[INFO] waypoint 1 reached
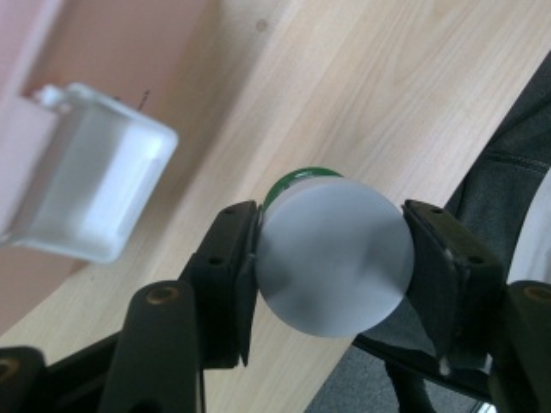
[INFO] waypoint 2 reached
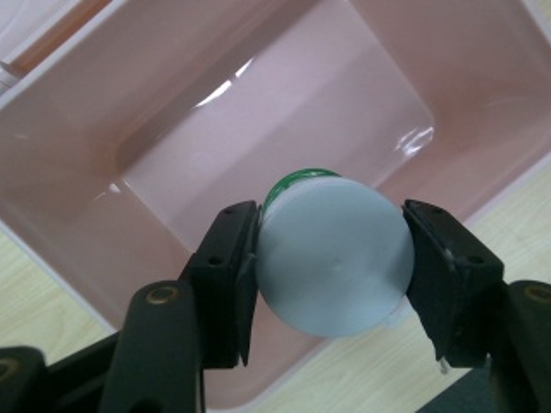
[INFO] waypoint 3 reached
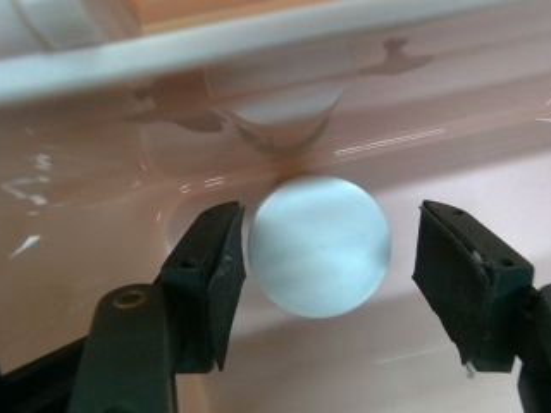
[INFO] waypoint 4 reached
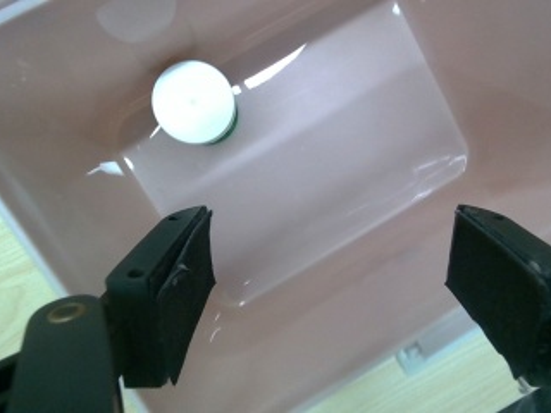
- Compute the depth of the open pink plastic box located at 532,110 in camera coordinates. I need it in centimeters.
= 18.6
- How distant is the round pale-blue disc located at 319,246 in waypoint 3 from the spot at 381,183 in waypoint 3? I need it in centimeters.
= 6.2
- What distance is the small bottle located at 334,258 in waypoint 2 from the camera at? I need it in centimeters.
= 9.1
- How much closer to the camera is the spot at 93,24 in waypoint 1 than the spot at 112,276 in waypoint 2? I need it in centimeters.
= 8.8
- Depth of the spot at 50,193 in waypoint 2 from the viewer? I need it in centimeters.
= 18.7
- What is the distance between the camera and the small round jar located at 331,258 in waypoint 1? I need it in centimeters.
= 9.1
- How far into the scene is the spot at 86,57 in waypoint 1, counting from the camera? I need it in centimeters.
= 10.1
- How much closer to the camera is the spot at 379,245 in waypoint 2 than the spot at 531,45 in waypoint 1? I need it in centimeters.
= 12.5
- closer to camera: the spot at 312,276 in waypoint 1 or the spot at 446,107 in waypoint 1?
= spot at 312,276 in waypoint 1
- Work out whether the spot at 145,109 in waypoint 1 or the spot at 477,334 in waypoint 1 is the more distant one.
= spot at 145,109 in waypoint 1
